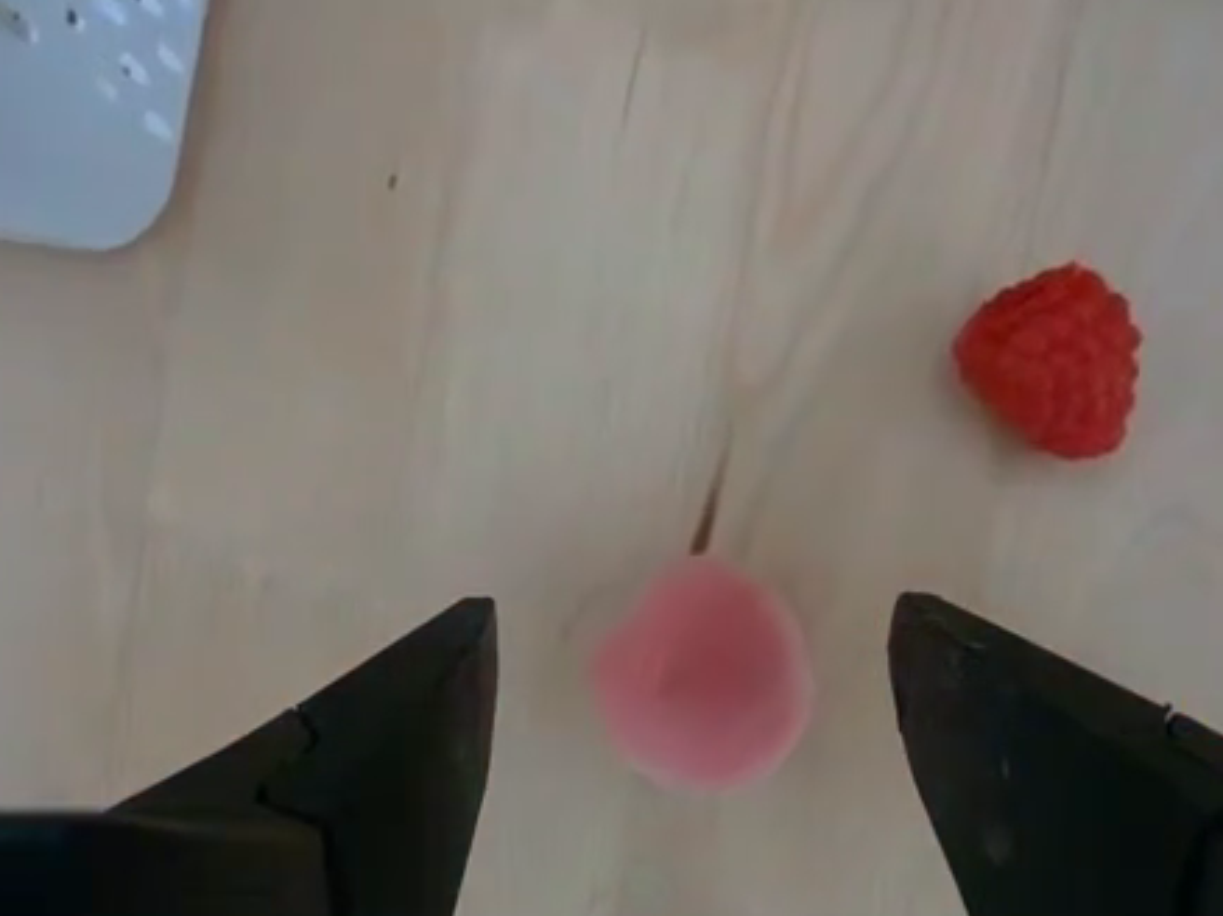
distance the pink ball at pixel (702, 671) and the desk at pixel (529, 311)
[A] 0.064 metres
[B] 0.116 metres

A

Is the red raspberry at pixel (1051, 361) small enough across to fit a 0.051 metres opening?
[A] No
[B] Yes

B

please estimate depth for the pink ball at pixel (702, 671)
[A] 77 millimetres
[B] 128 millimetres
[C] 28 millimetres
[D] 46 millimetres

B

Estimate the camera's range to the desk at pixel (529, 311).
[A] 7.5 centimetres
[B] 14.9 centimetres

B

